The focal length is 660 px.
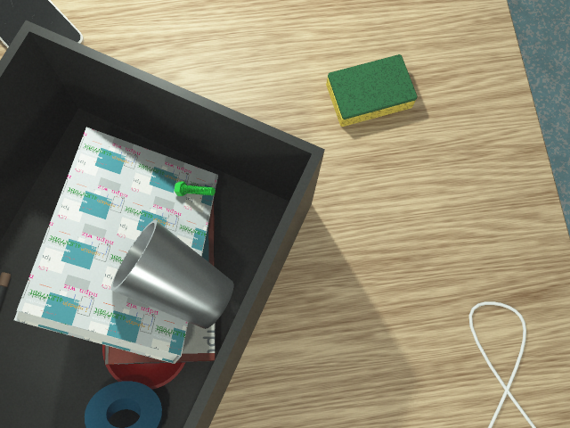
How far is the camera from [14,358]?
69.0cm

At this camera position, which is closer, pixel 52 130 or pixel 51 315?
pixel 51 315

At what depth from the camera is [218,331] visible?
2.308 feet

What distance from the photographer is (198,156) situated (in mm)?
737

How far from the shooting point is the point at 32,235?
2.378ft

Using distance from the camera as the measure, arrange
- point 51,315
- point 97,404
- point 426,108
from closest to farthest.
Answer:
point 51,315 → point 97,404 → point 426,108

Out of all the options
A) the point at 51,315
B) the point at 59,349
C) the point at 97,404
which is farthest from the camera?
the point at 59,349

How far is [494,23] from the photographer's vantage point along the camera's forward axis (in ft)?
2.679

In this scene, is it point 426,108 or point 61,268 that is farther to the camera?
point 426,108

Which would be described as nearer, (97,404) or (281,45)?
(97,404)

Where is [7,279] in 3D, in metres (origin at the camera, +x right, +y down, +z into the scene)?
(-0.295, 0.069, 0.703)

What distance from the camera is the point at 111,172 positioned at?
2.064ft

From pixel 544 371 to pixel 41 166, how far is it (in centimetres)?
59.2

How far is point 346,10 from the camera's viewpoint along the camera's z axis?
2.675 feet

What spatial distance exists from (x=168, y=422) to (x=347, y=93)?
40.6 cm

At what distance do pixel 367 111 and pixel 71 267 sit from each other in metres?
0.369

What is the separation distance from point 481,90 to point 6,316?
594 millimetres

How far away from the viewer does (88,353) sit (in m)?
0.693

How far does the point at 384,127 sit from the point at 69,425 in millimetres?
471

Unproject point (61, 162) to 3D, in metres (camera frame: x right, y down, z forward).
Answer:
(-0.253, -0.058, 0.748)

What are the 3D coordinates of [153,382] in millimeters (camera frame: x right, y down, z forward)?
(-133, 171, 670)

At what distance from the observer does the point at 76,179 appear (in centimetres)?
60.9

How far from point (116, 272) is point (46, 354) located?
0.180 meters
